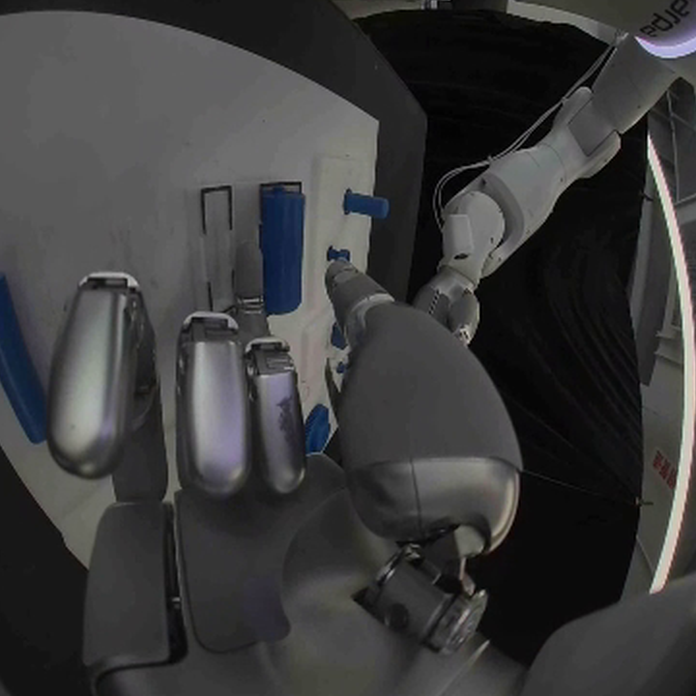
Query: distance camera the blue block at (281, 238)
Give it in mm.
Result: The depth is 140 mm.
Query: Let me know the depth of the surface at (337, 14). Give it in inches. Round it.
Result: Its depth is about 6 in.
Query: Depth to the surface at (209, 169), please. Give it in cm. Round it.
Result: Roughly 11 cm from the viewpoint.
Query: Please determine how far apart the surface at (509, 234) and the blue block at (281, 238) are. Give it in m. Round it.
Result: Somewhere around 0.39 m.
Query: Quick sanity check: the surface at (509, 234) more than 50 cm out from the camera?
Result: nope
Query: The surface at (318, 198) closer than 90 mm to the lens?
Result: nope
